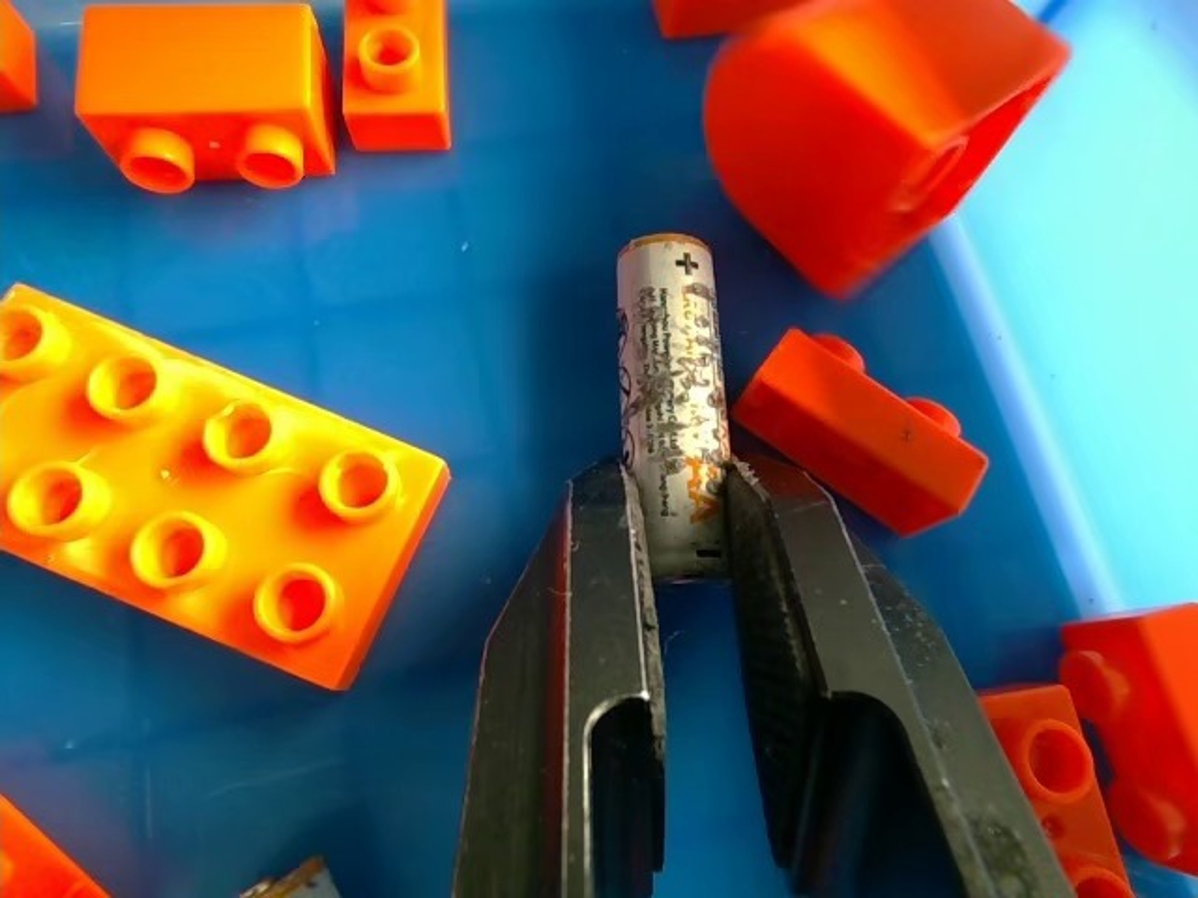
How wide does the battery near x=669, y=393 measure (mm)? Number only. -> 13
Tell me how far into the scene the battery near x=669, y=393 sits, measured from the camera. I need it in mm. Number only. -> 92
